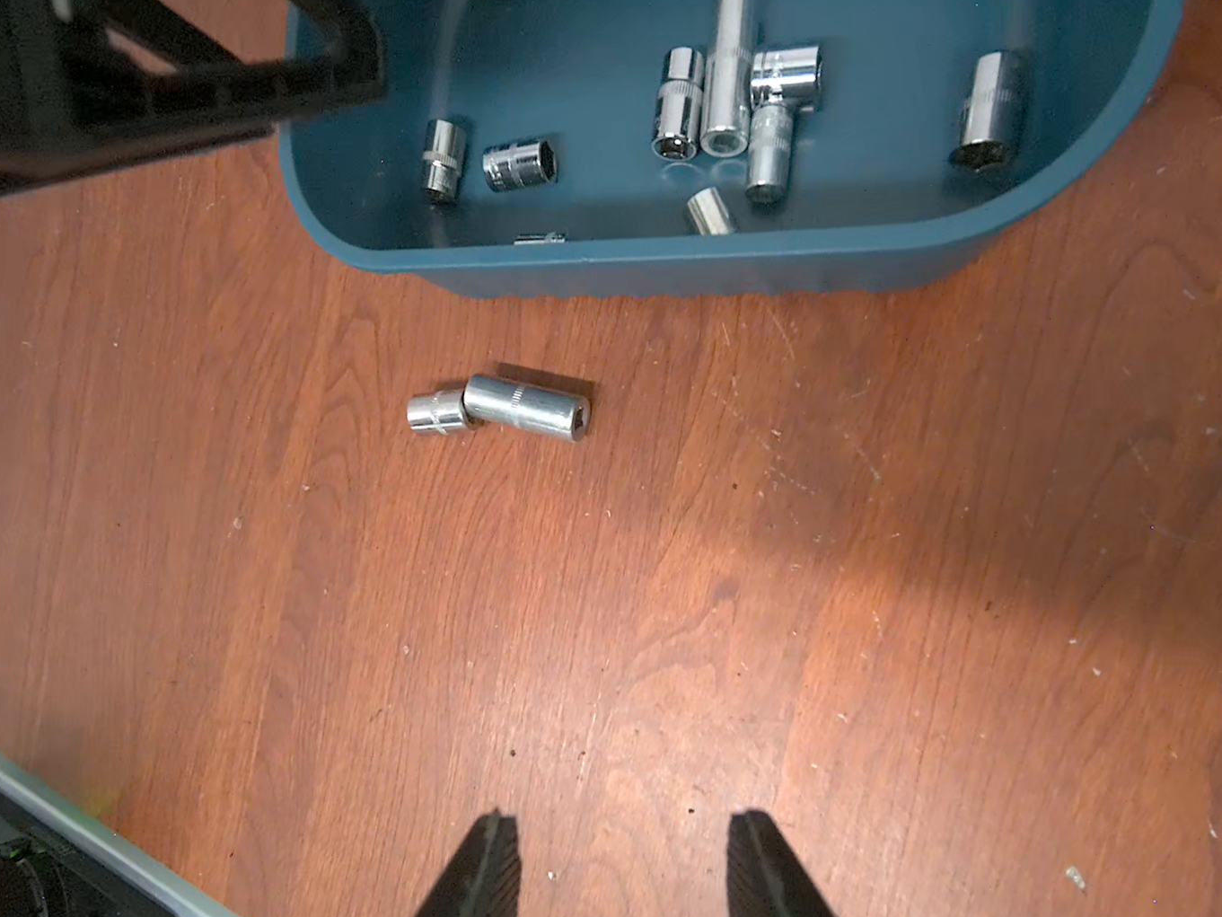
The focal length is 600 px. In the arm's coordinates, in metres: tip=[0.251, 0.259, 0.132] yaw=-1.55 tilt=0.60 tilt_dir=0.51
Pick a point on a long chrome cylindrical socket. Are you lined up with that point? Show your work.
Long chrome cylindrical socket: at (681, 73)
Where the gripper would land, going straight down: (744, 686)
Gap right in the picture: about -0.017 m
Gap up in the picture: about 0.198 m
Picture right, in the arm's axes = (cos(yaw), sin(yaw)) = (cos(-1.55), sin(-1.55)) = (0.021, -1.000)
Picture up, in the arm's axes = (-sin(yaw), cos(yaw)) = (1.000, 0.021)
Move = gap right * picture right + gap up * picture up = -0.017 * (0.021, -1.000) + 0.198 * (1.000, 0.021) = (0.198, 0.021) m
New position = tip + move = (0.251, 0.259) + (0.198, 0.021) = (0.449, 0.280) m
Length of the move = sqrt(0.198^2 + 0.021^2) = 0.199 m
Lined up (within 0.02 m)? 0.199 >= 0.02, so no
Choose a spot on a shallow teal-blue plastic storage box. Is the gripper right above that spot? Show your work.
Shallow teal-blue plastic storage box: at (525, 57)
Where the gripper would land, going straight down: (744, 686)
Gap right in the picture: about -0.084 m
Gap up in the picture: about 0.229 m
Picture right, in the arm's axes = (cos(yaw), sin(yaw)) = (cos(-1.55), sin(-1.55)) = (0.021, -1.000)
Picture up, in the arm's axes = (-sin(yaw), cos(yaw)) = (1.000, 0.021)
Move = gap right * picture right + gap up * picture up = -0.084 * (0.021, -1.000) + 0.229 * (1.000, 0.021) = (0.227, 0.089) m
New position = tip + move = (0.251, 0.259) + (0.227, 0.089) = (0.478, 0.348) m
Length of the move = sqrt(0.227^2 + 0.089^2) = 0.244 m
Lined up (within 0.02 m)? 0.244 >= 0.02, so no
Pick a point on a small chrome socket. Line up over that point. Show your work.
Small chrome socket: at (992, 114)
Where the gripper would land, going straight down: (744, 686)
Gap right in the picture: about 0.076 m
Gap up in the picture: about 0.163 m
Picture right, in the arm's axes = (cos(yaw), sin(yaw)) = (cos(-1.55), sin(-1.55)) = (0.021, -1.000)
Picture up, in the arm's axes = (-sin(yaw), cos(yaw)) = (1.000, 0.021)
Move = gap right * picture right + gap up * picture up = 0.076 * (0.021, -1.000) + 0.163 * (1.000, 0.021) = (0.165, -0.073) m
New position = tip + move = (0.251, 0.259) + (0.165, -0.073) = (0.416, 0.186) m
Length of the move = sqrt(0.165^2 + (-0.073)^2) = 0.180 m
Already lined up (within 0.02 m)? 0.180 >= 0.02, so no
